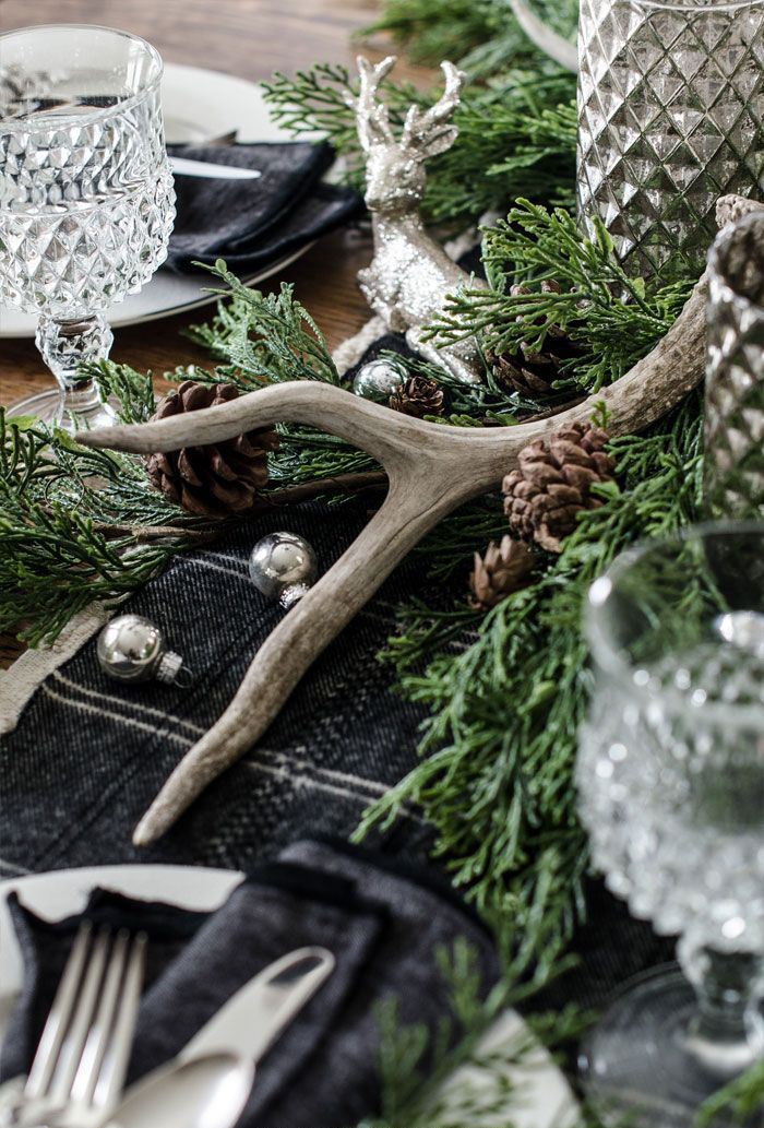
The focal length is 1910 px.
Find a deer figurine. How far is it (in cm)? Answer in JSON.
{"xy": [402, 225], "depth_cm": 102.2}
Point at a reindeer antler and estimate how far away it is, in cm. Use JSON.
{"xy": [393, 526], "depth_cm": 82.9}
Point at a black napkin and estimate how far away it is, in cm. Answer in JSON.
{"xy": [255, 204], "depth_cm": 109.2}
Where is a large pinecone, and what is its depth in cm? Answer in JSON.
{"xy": [211, 463], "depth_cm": 85.3}
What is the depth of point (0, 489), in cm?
85.6
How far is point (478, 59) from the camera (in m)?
1.294
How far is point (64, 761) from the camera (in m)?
0.781
